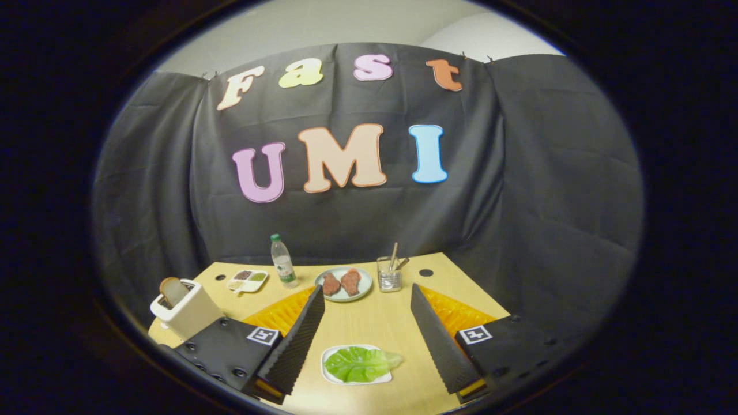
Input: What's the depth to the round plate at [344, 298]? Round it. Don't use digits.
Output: Twenty-one inches
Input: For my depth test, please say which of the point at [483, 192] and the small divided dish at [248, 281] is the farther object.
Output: The point at [483, 192]
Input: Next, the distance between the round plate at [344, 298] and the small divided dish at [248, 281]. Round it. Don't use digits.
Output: Sixteen inches
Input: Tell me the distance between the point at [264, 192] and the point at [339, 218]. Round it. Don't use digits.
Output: Fifteen inches
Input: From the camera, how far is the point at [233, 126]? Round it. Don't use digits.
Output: Twenty-five inches
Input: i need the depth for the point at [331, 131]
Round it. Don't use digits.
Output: Twenty-nine inches
